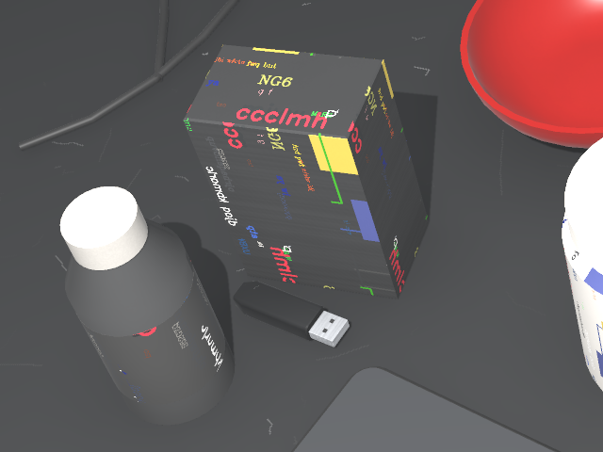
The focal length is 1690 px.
Find the distance between the USB stick near <289, 313> and the camera. [cm] Just the number.
69.6
If I'm looking through this camera, how far away is the bottle near <144, 309>, in cm? Just the number.
63.3
How far back is pixel <345, 31> relative to pixel <519, 261>, as seen by the camera, in cm? Just the number.
11.6
Find the real distance, not the image one, between the bottle near <144, 309> and the box near <310, 168>. [cm] Just the number.
8.4
Find out if the box near <310, 168> is farther than 100 cm from the camera
nope
